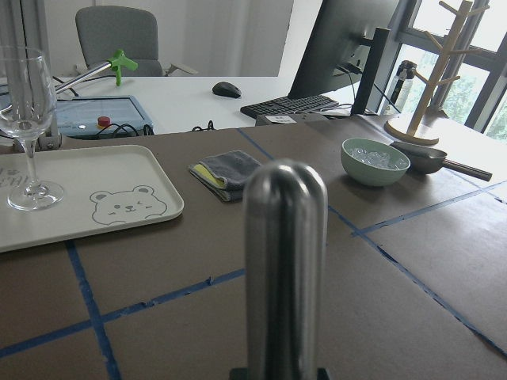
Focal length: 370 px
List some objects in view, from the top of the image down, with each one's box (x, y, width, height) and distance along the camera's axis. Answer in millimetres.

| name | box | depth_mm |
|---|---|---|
| black computer monitor | [288, 0, 110, 113] | 1042 |
| wooden rack stand | [384, 0, 105, 146] | 1016 |
| gray office chair | [75, 6, 121, 70] | 1862 |
| clear wine glass | [0, 46, 63, 165] | 416 |
| black computer mouse | [212, 82, 30, 16] | 1341 |
| black keyboard | [240, 95, 99, 24] | 1318 |
| light green bowl | [341, 138, 69, 48] | 683 |
| gray metal ladle | [391, 142, 101, 39] | 779 |
| white tray | [0, 145, 184, 107] | 561 |
| gray cloth | [189, 150, 72, 51] | 658 |

